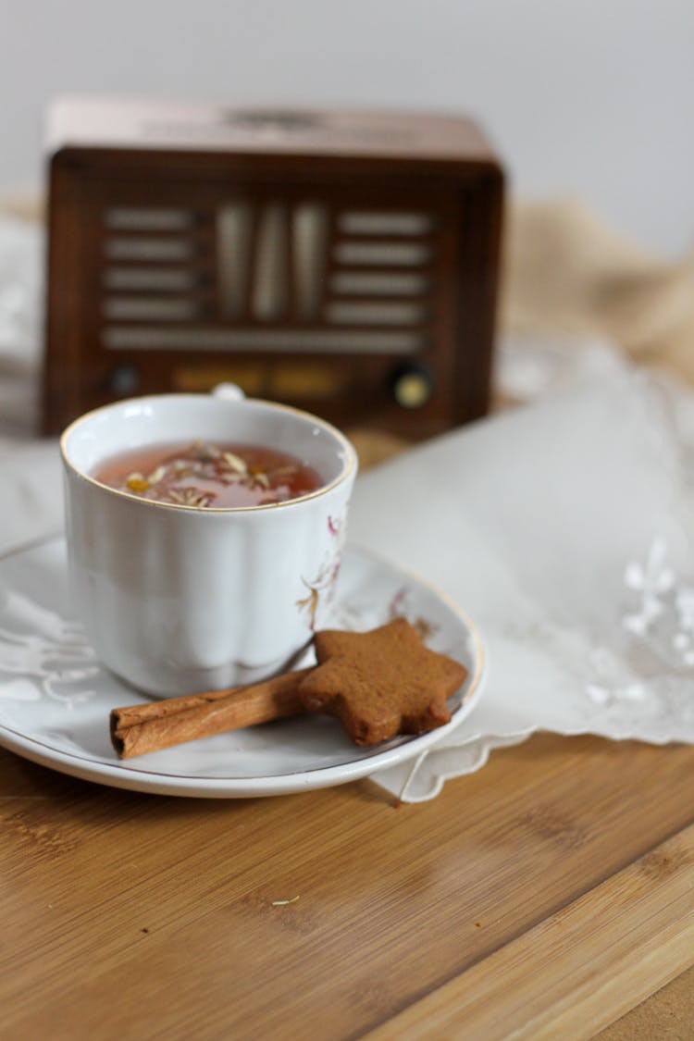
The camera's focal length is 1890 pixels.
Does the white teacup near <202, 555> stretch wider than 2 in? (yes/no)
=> Yes
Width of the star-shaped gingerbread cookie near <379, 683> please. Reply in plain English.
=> I'd estimate 1.7 in.
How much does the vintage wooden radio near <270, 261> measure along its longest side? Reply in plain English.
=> Best guess, 7.2 in.
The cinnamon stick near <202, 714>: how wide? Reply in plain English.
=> About 0.4 in, judging by the image.
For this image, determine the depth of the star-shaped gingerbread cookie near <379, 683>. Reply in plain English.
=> 20.6 in.
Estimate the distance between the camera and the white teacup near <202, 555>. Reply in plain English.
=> The white teacup near <202, 555> sits about 20.1 in away.
